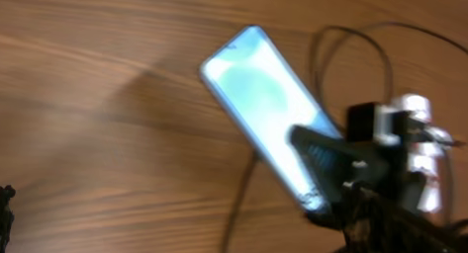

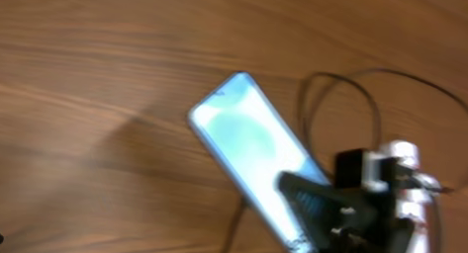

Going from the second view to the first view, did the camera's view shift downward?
Yes.
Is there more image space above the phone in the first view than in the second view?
No.
